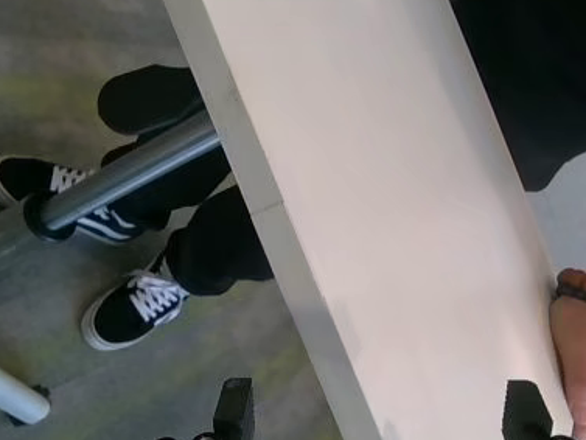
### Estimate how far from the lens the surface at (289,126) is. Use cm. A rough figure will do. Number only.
24

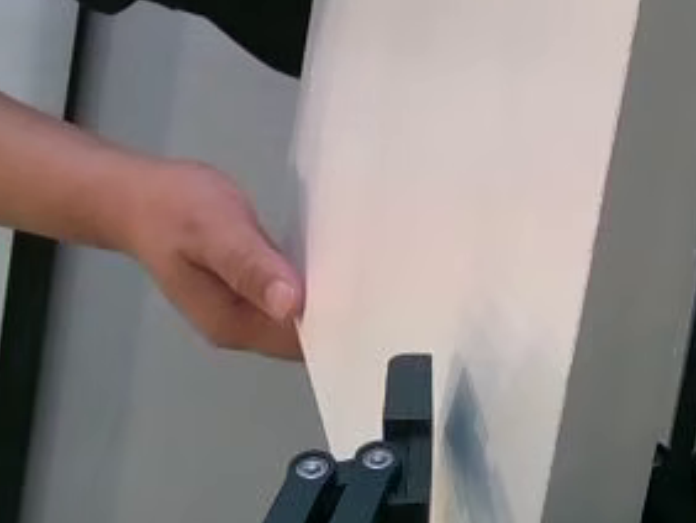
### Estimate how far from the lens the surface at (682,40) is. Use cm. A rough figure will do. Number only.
12

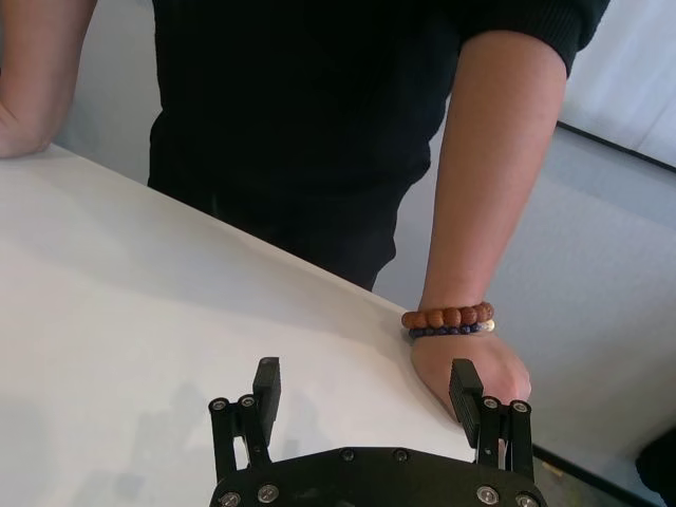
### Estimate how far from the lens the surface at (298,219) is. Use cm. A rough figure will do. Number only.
48

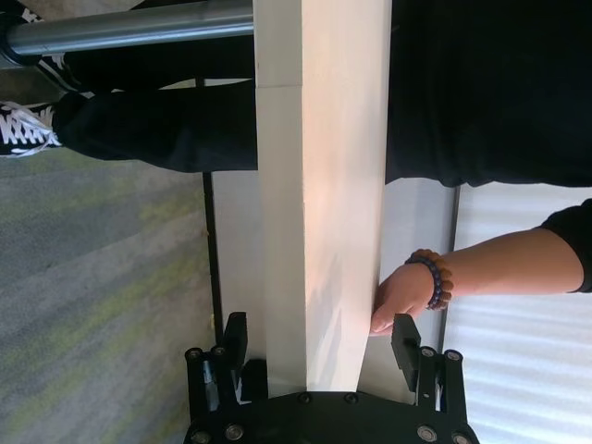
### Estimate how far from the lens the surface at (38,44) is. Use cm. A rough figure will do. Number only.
35

